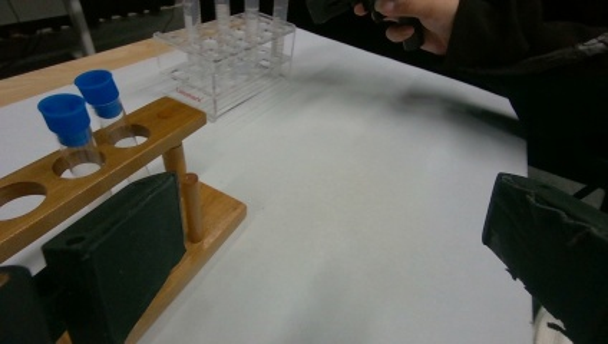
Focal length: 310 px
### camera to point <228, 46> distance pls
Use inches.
13.1 in

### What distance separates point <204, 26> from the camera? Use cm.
36.5 cm

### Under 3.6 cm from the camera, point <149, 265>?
no

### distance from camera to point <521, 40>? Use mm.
323 mm

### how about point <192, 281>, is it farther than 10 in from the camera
no

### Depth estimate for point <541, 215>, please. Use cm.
6.7 cm

